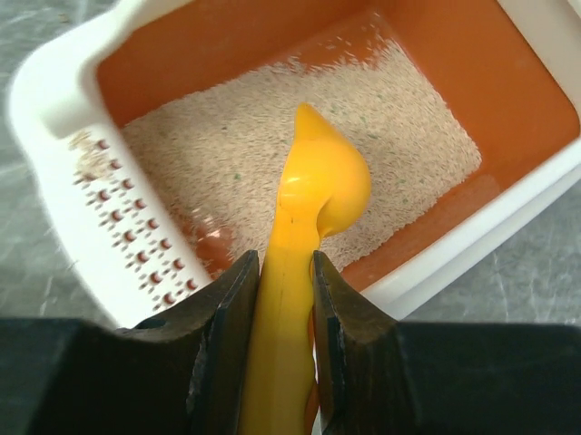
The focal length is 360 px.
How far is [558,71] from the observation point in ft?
0.909

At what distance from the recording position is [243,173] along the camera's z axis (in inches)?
13.81

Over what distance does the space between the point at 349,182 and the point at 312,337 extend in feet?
0.286

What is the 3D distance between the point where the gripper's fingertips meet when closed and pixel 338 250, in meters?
0.194

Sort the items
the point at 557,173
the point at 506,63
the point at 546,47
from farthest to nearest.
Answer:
the point at 506,63, the point at 546,47, the point at 557,173

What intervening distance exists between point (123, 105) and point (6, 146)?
137 mm

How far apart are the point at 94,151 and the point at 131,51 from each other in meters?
0.075

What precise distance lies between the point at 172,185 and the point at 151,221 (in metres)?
0.109

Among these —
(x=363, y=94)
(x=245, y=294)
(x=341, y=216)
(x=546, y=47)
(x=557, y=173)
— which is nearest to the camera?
(x=245, y=294)

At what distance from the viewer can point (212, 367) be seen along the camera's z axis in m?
0.070

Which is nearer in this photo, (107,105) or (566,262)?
(107,105)

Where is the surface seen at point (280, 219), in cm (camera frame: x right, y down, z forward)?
(-0.8, 0.2, 16.2)

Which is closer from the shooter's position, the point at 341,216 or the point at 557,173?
the point at 341,216

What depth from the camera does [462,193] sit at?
362 mm

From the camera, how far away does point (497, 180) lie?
14.00 inches

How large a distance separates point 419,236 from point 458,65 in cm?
17.3

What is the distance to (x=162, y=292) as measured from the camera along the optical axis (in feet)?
0.740

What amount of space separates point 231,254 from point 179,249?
0.105 metres

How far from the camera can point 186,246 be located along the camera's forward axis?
24.4 centimetres

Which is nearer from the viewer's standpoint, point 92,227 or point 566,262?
point 92,227

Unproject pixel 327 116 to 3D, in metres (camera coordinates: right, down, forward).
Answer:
(0.030, -0.100, 0.360)

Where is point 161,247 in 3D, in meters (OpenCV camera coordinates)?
(-0.089, 0.021, 0.233)

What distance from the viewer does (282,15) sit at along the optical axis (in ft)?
1.041

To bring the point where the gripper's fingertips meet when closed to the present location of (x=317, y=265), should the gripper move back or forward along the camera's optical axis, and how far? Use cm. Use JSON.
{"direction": "back", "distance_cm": 2.4}

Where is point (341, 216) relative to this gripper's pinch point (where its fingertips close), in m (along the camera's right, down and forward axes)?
(0.028, -0.018, 0.032)

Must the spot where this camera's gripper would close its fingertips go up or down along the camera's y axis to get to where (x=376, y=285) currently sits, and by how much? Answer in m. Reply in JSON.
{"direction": "down", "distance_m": 0.019}

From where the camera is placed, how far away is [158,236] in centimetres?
23.5
